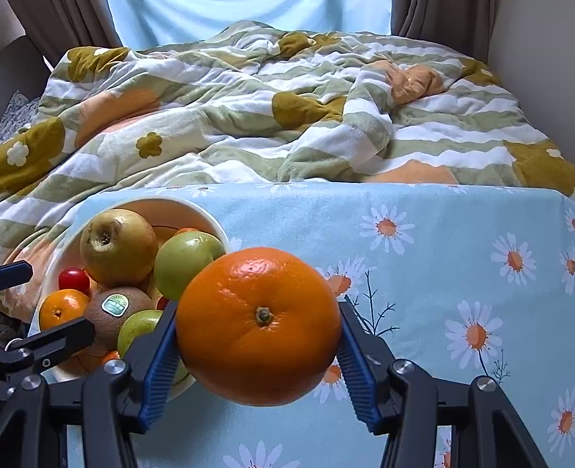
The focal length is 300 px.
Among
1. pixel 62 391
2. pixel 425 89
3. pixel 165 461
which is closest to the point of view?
pixel 62 391

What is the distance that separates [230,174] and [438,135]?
48.9 cm

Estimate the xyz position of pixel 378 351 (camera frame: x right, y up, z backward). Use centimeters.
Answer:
(2.9, -3.6, -8.5)

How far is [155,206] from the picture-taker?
26.8 cm

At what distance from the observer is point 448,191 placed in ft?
0.966

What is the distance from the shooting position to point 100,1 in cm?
81.5

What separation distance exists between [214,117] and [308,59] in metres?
0.433

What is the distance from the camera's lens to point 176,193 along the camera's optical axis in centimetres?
32.3

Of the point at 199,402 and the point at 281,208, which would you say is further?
the point at 281,208

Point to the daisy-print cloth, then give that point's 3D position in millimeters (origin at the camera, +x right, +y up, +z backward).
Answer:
(474,270), at (177, -33, -241)

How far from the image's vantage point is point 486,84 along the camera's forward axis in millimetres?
729

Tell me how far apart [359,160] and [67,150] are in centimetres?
74.2

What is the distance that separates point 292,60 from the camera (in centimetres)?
87.4

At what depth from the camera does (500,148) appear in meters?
0.506

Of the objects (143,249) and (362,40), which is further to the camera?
(362,40)

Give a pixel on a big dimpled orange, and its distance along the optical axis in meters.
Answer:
(258, 324), 0.085 meters

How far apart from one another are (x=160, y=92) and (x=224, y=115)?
0.831 feet

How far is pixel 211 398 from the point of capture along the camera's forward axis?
19.9 cm

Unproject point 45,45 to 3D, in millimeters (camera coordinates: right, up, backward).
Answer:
(-1146, 937, -872)
